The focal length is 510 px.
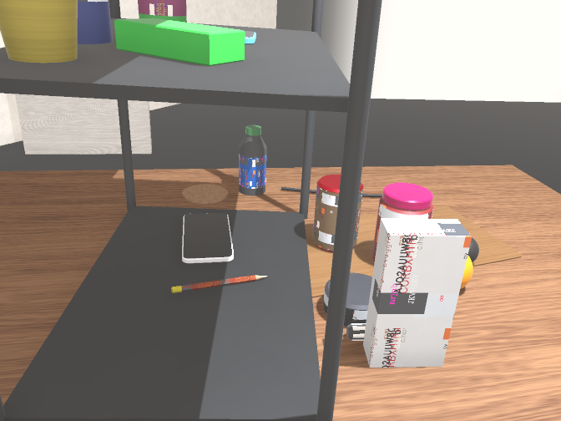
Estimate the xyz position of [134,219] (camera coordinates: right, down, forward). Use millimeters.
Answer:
(-246, 15, 878)

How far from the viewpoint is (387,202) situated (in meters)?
0.74

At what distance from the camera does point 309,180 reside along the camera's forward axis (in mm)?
900

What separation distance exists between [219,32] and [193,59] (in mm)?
33

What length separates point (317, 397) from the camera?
1.716ft

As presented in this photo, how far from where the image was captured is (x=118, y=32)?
0.50 metres

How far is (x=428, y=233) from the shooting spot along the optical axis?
0.51m

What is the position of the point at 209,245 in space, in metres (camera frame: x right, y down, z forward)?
(-0.108, 0.053, 0.789)

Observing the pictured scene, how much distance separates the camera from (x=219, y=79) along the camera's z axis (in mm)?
399

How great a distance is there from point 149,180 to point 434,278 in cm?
70.2

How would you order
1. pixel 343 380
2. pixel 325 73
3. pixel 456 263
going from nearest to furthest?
pixel 325 73 < pixel 456 263 < pixel 343 380

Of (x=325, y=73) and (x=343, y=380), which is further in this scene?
(x=343, y=380)

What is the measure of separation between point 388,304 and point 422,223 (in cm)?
9.5

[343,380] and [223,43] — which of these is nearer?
[223,43]

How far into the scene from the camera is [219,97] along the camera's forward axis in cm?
36.4

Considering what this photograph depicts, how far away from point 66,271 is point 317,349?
38.1 cm

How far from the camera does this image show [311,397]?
523mm

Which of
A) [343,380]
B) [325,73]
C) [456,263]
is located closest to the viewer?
[325,73]

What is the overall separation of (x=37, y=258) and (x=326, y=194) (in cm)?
43.8

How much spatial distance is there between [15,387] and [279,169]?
736 mm

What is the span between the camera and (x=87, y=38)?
1.722ft

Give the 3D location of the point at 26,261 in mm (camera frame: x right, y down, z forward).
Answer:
(-368, 73, 763)
